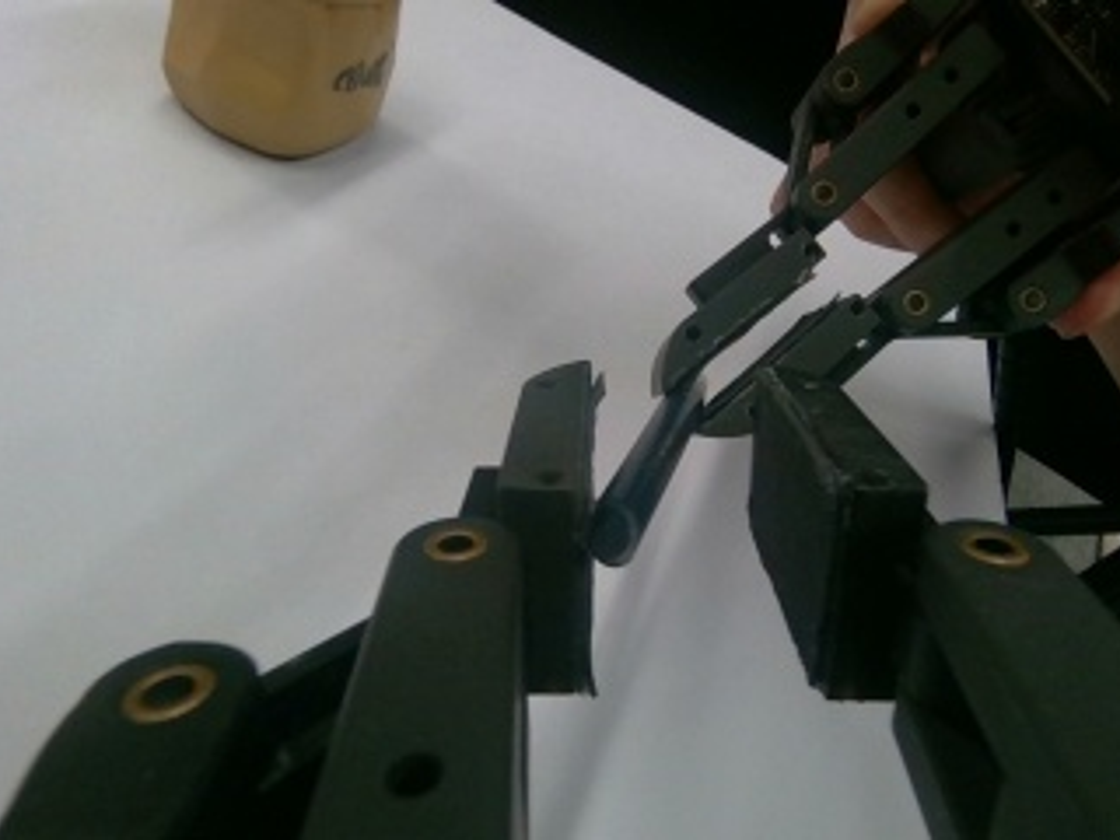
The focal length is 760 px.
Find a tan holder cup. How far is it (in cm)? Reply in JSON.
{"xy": [274, 61], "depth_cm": 25.7}
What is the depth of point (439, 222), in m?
0.296
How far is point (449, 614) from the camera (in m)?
0.064
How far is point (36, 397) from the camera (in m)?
0.184
